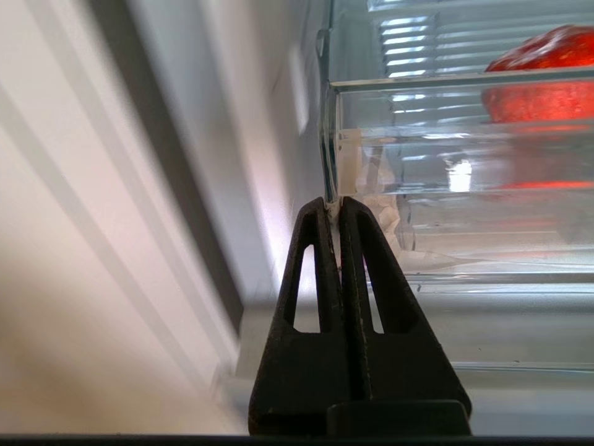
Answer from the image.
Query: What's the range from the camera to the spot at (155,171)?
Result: 0.25 meters
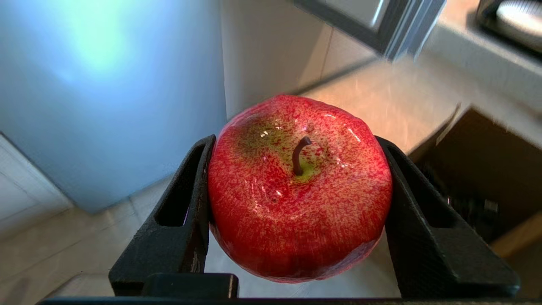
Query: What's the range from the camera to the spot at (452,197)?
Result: 1.10 meters
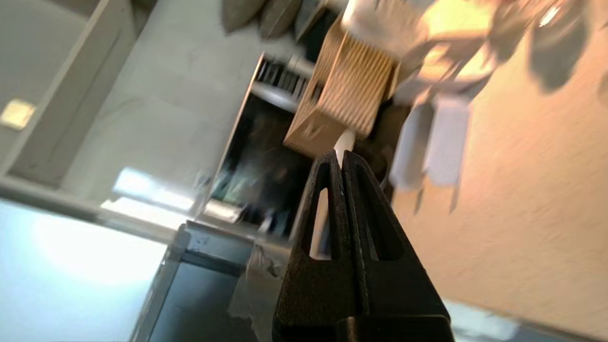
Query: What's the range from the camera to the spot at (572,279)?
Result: 0.29 meters
